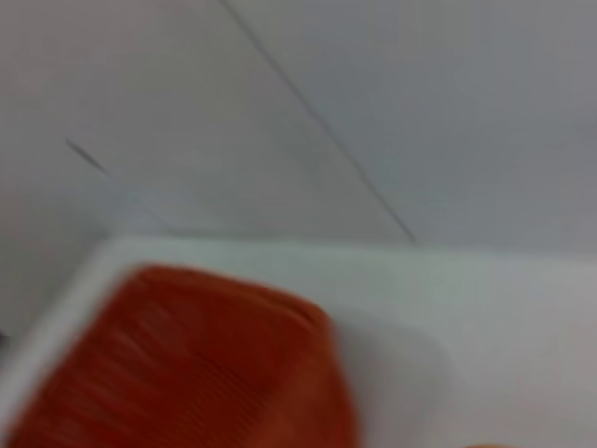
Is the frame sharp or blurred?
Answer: It's blurred.
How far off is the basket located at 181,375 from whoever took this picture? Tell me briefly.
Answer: I'd estimate 54.8 centimeters.
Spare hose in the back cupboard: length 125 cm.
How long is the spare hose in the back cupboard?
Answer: 125 cm
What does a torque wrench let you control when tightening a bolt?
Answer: The tightening torque
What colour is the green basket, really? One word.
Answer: Red
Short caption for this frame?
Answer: Blurry container on a white surface
